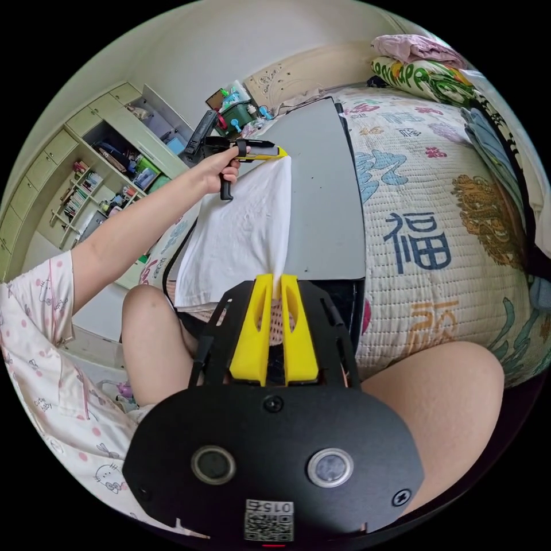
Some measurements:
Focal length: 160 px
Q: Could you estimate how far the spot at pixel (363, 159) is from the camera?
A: 33.1 centimeters
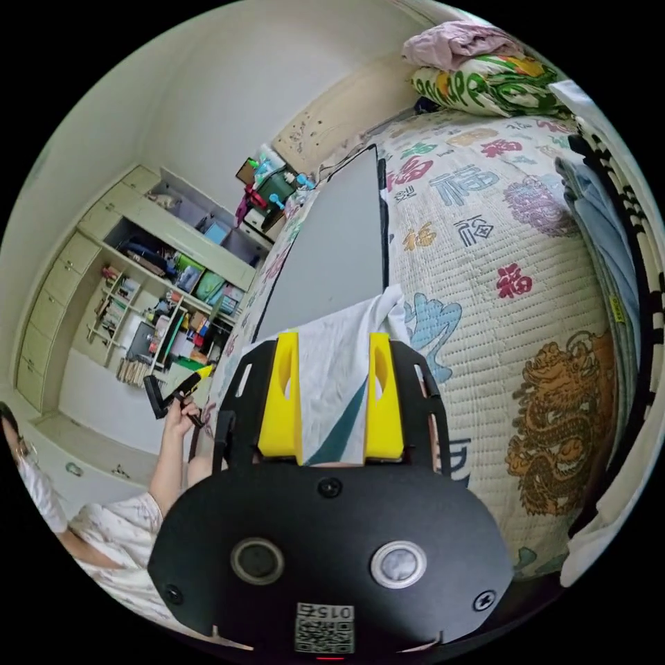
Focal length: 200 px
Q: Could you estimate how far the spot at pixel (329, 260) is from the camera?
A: 67.5 centimeters
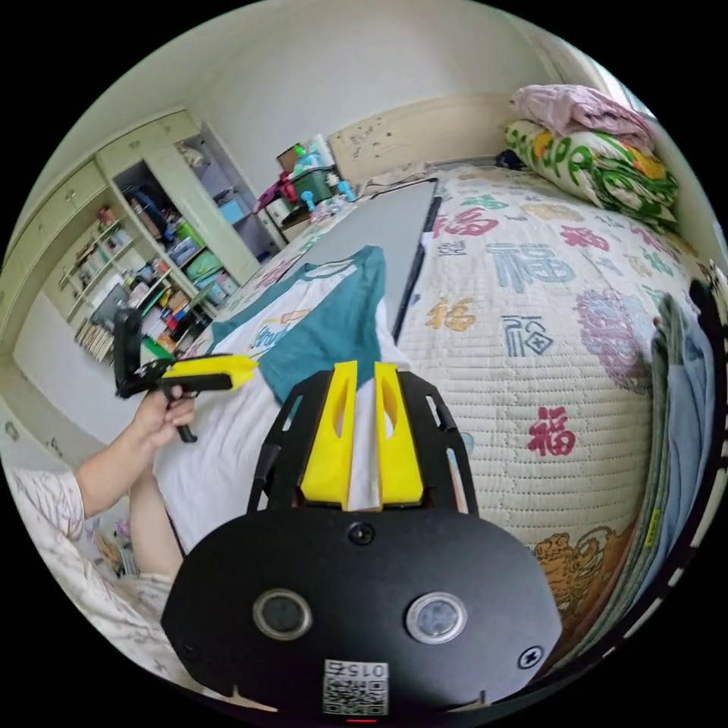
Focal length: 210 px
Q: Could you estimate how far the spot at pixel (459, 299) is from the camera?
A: 40.2 centimeters
